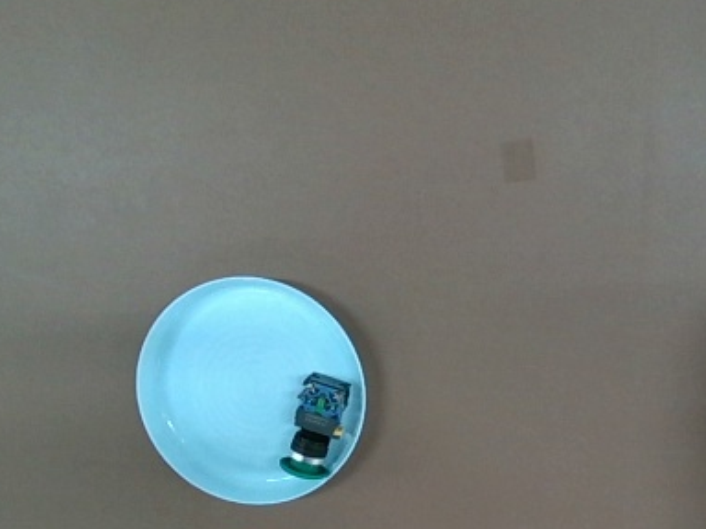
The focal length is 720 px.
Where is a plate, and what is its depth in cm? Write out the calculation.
Position in the image: (208, 392)
Endpoints: (136, 391), (366, 391)
Size in pixels = 366 - 136 = 230 px
True size ≈ 18.6 cm
Depth = focal length * true size / size in pixels = 720 * 18.6 / 230 = 58.2 cm
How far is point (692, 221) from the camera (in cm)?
53.0
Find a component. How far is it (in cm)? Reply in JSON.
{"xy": [318, 419], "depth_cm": 55.0}
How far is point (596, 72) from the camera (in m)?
0.52
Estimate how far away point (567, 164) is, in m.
0.53
